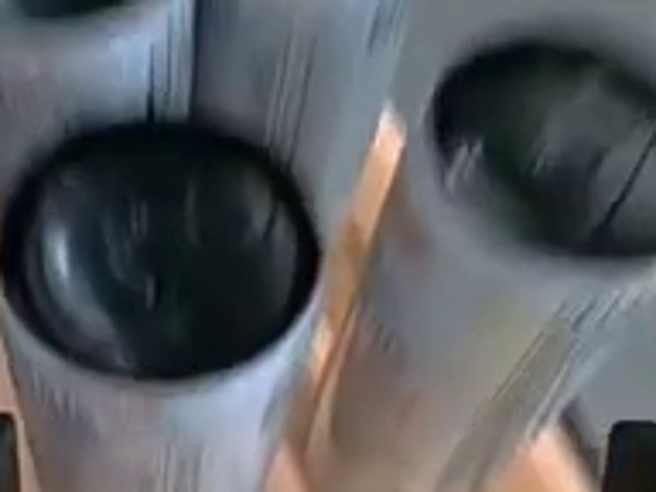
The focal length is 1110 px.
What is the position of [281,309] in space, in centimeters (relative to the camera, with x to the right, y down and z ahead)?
(-0.8, 1.0, 17.8)

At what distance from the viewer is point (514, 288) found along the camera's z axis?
0.196 meters

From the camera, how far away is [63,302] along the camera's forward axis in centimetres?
17.3

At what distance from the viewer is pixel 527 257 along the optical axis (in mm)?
193

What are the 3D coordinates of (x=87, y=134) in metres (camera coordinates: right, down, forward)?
(-0.041, -0.019, 0.187)

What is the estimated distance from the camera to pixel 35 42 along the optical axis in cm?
20.2

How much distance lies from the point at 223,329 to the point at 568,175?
7.1 centimetres

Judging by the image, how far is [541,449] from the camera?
34.7cm

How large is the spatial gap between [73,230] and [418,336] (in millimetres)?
75

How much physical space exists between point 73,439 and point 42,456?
0.028 metres

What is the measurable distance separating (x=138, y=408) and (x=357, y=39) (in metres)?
0.108

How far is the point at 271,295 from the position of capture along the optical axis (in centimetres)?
17.8

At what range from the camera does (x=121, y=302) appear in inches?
6.85

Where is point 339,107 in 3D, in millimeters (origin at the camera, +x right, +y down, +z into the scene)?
(2, -32, 263)

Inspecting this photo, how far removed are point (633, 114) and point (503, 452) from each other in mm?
91

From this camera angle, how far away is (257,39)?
23.7 centimetres

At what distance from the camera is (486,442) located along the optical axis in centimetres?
25.3
